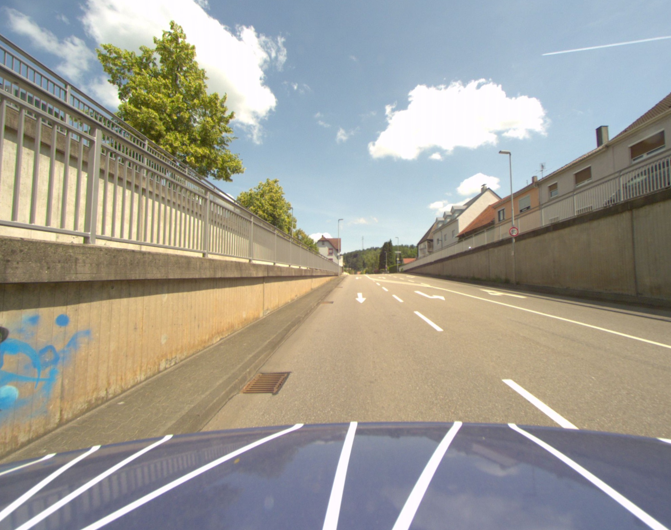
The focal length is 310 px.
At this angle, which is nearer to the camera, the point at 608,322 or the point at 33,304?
the point at 33,304

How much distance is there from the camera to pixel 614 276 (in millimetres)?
11171

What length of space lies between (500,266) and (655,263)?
11025 mm

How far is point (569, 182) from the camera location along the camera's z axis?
23955mm

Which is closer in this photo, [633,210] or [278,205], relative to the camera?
[633,210]

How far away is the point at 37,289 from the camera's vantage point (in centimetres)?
262

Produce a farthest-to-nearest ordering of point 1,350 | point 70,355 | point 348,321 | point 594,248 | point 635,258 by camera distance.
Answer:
point 594,248 → point 635,258 → point 348,321 → point 70,355 → point 1,350

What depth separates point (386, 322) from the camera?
30.1ft

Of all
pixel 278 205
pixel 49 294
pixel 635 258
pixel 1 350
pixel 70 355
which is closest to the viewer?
pixel 1 350

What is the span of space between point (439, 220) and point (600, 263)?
47752 millimetres

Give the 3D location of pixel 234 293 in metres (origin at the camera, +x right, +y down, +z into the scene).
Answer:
(-2.17, 0.63, 6.85)

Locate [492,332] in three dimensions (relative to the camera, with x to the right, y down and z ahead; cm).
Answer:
(391, 166, 738)

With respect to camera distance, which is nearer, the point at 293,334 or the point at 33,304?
the point at 33,304

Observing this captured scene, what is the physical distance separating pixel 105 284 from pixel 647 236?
14.6m

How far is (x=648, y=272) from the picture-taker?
32.2 ft

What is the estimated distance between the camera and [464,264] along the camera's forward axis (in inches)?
1086

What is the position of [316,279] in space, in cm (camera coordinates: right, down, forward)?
(-119, 97, 2062)

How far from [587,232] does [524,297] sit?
378 centimetres

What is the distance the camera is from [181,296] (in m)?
4.84

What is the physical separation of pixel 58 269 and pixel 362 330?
6533 millimetres

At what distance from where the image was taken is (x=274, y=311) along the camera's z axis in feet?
32.9

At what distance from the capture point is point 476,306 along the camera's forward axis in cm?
1182

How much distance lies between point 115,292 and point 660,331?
10669 millimetres
